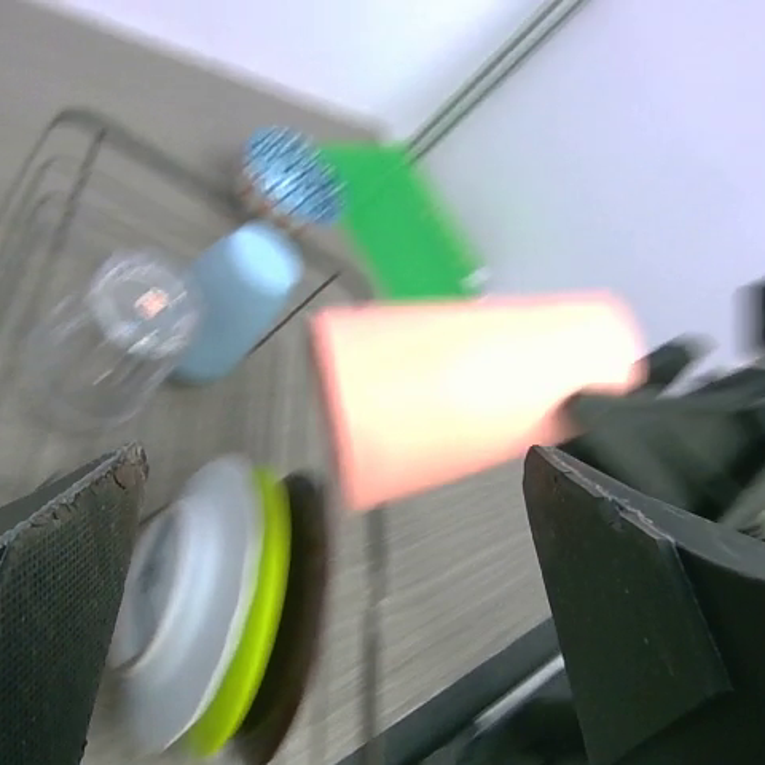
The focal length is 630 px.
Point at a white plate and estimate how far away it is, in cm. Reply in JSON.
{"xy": [192, 577], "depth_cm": 28.7}
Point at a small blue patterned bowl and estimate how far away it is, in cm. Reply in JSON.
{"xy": [287, 187], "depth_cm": 62.6}
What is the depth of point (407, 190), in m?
0.886
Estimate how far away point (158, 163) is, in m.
0.580
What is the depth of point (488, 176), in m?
0.910
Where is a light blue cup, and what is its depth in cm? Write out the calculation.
Pixel: (246, 278)
Opposite edges: (190, 271), (261, 335)
Size in the image = √((261 − 190)² + (335 − 271)²) = 96 px
Physical size ≈ 6.3 cm
Distance = focal length × physical size / size in the image = 630 × 6.3 / 96 = 41.3 cm
